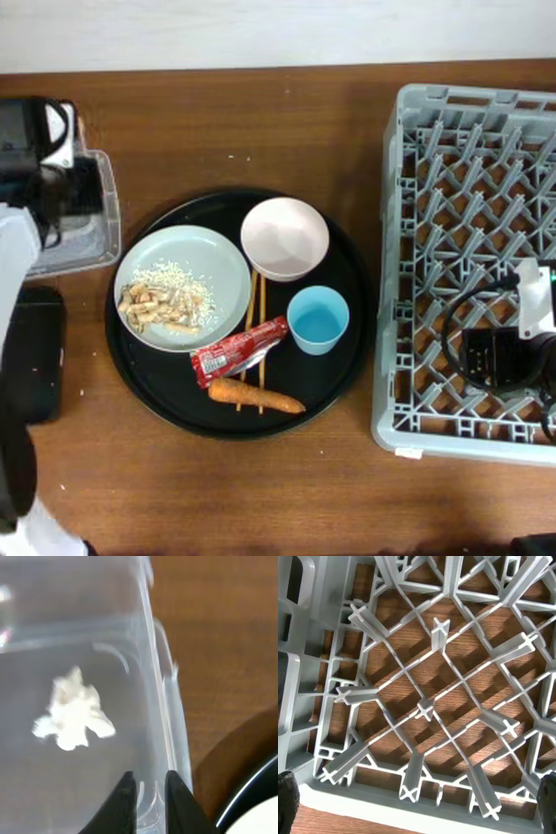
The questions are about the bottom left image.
Is the crumpled white tissue seen at (73, 710) positioned to the left or right of the gripper in this frame?
1) right 2) left
Answer:
2)
At what distance from the camera does the crumpled white tissue seen at (73, 710) appear?
1) 4.0 inches 2) 8.4 inches
Answer:
2)
